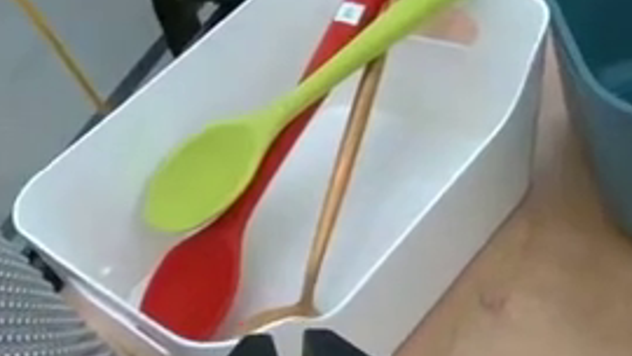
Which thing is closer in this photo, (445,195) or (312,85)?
(445,195)

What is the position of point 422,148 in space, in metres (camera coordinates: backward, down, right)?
(-0.374, -0.013, 0.049)

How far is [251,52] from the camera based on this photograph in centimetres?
36.1

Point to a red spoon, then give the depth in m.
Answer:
[225,254], 0.309 m

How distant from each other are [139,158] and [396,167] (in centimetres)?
12.2

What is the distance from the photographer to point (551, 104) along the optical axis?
378mm

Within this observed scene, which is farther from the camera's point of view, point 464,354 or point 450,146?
point 450,146

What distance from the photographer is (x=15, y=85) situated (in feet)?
7.548

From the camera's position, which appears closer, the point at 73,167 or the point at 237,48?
the point at 73,167

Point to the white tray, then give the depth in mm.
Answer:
[481, 169], 293 mm

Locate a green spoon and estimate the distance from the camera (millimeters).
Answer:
(258, 148), 319 millimeters

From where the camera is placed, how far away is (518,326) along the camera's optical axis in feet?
0.971

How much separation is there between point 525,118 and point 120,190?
170 millimetres

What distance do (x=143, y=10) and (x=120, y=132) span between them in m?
2.203

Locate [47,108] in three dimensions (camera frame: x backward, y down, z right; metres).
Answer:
(-2.145, -0.203, -0.785)

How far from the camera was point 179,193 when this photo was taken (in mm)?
328

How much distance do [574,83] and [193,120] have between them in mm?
158

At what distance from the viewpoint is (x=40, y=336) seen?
7.19 inches

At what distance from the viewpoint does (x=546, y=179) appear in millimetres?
347

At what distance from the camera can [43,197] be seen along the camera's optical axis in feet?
0.989
